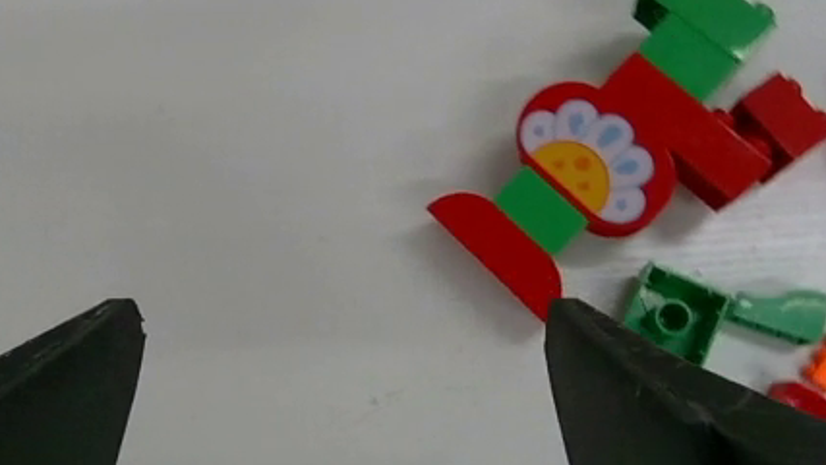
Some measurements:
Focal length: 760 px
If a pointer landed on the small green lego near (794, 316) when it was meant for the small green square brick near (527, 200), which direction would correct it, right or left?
Left
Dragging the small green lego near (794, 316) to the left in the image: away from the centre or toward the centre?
Toward the centre
